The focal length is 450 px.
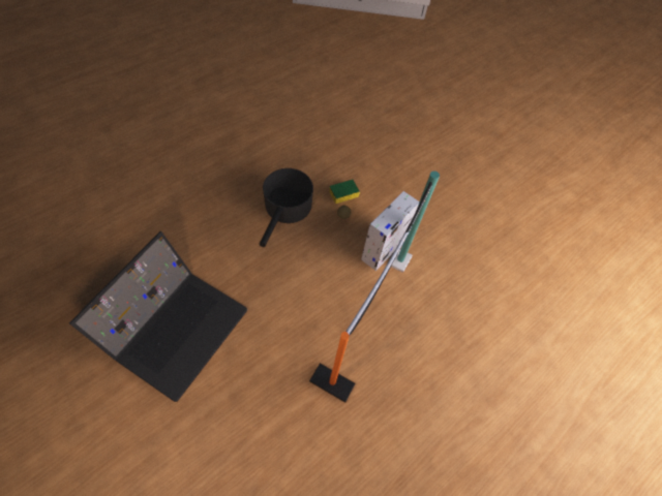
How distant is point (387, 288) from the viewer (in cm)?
145.9

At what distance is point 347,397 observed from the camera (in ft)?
4.135

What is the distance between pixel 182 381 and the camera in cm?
125.5

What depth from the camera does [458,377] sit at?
1.325 meters

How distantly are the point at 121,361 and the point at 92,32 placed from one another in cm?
154.9

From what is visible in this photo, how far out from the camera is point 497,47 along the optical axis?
7.082 ft

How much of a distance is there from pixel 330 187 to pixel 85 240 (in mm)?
831

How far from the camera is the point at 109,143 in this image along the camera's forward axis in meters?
1.694

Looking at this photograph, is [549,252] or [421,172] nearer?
[549,252]

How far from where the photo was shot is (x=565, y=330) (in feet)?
4.678

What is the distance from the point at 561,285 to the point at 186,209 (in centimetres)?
129.0

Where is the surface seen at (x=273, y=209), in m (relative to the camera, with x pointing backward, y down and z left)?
(-1.510, -0.129, 0.191)

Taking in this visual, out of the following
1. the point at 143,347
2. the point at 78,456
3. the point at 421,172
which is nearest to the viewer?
the point at 78,456

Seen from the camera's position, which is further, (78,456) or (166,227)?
(166,227)

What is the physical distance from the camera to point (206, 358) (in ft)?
4.243

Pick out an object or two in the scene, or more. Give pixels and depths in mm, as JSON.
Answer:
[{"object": "box", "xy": [388, 230], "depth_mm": 1315}, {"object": "laptop", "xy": [159, 319], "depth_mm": 1341}, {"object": "sponge", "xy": [343, 191], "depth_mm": 1606}, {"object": "pot", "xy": [287, 194], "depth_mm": 1620}]

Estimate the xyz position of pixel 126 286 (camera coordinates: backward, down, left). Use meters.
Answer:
(-1.231, 0.105, 0.554)

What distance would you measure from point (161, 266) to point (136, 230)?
27.2 centimetres
